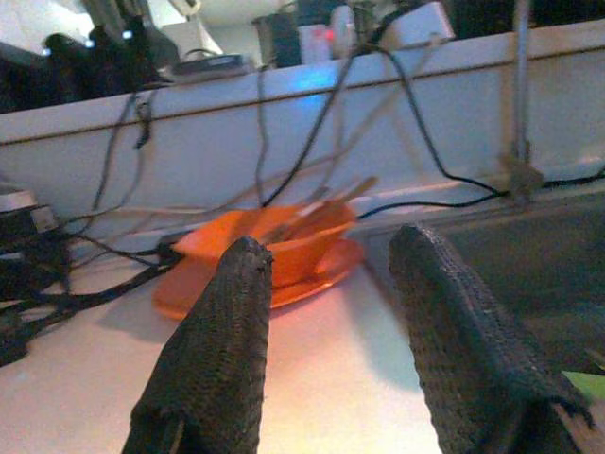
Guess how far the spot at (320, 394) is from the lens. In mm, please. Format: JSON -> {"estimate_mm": 232}
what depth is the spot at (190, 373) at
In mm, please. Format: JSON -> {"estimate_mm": 60}
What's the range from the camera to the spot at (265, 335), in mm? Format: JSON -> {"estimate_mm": 88}
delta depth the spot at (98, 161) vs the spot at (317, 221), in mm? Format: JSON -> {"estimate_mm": 96}
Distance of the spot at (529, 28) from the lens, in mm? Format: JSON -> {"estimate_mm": 491}
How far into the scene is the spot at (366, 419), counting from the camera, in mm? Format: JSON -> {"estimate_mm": 207}
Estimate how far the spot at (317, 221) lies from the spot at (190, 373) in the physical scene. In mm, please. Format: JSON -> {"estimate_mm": 388}
